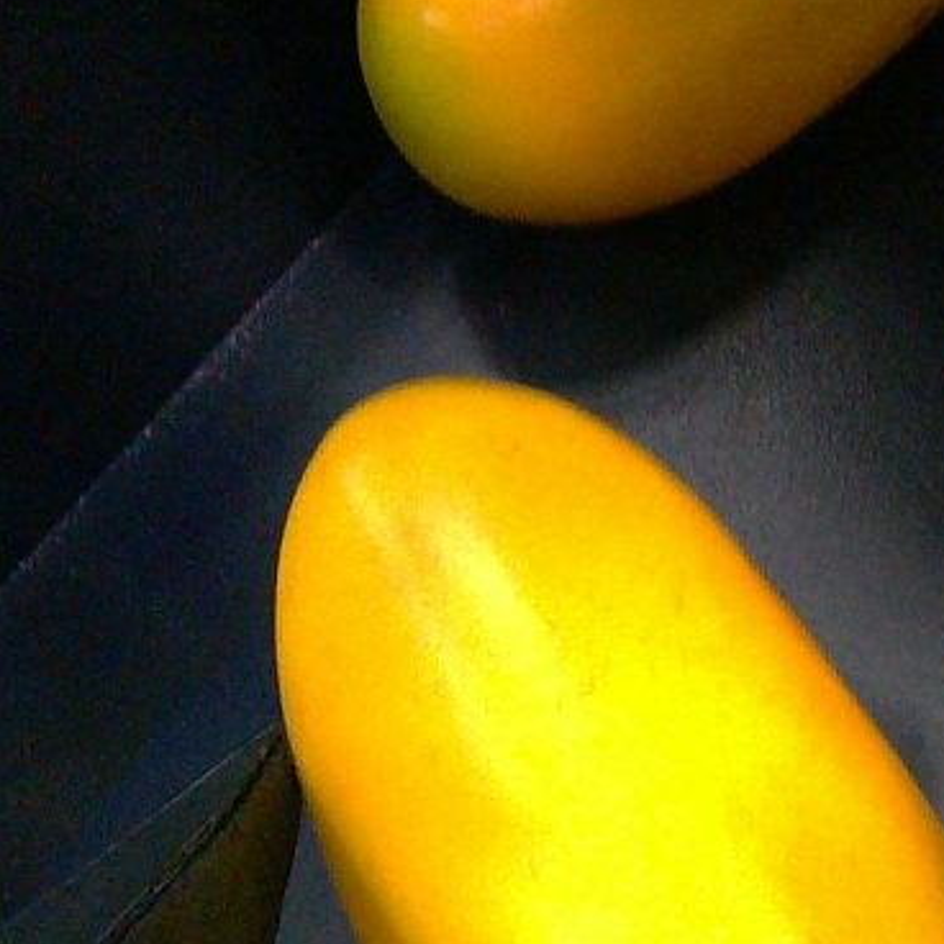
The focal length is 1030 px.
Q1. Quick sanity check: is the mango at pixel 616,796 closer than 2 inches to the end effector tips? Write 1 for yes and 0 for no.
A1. 1

